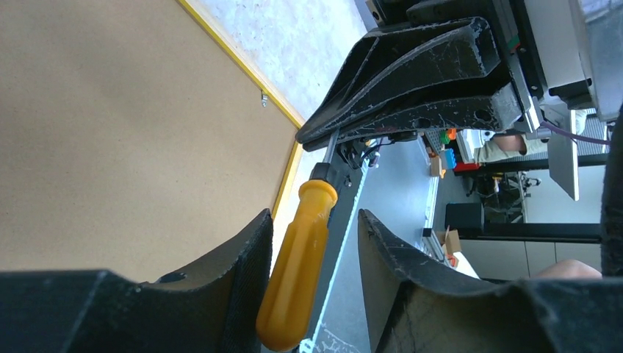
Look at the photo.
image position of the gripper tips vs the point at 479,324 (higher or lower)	higher
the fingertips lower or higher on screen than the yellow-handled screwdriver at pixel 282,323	higher
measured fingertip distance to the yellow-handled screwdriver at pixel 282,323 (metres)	0.06
